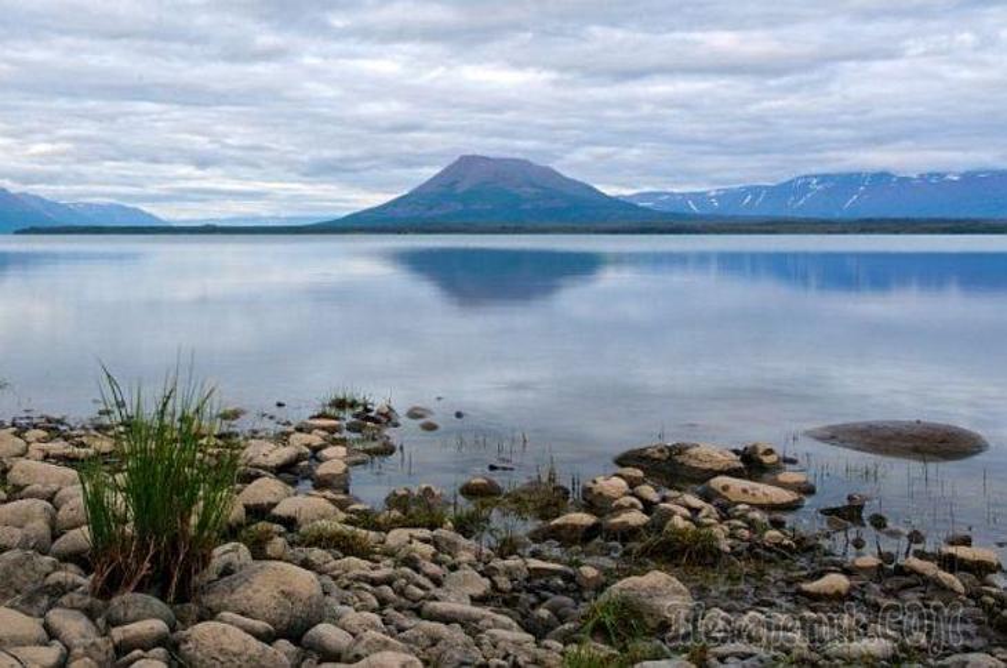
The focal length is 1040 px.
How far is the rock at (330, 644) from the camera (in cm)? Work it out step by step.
Edges: (306, 632), (346, 655)
True size: about 35.3 cm
Size in pixels = sqrt((346 - 306)^2 + (655 - 632)^2) = 46 px
Depth = focal length * true size / size in pixels = 1040 * 35.3 / 46 = 798.1 cm
